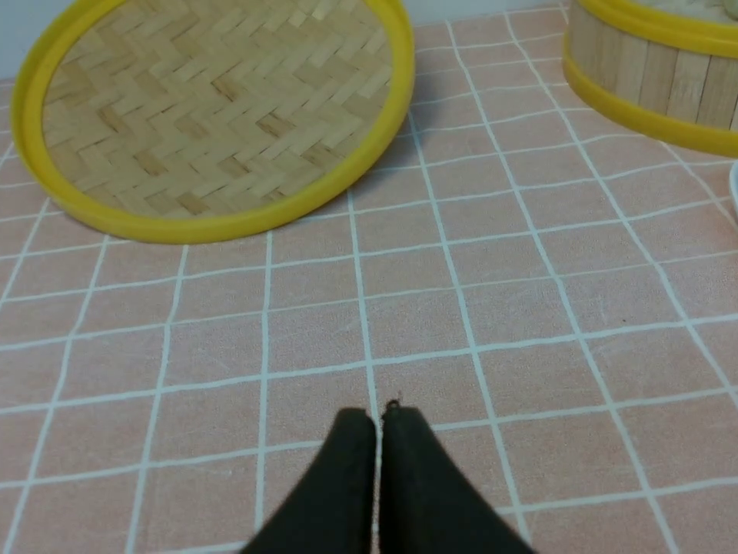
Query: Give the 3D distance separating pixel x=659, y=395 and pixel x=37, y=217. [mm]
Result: About 353 mm, straight-line.
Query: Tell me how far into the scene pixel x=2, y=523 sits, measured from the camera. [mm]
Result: Approximately 260 mm.
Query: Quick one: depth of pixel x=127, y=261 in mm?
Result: It's about 376 mm away.
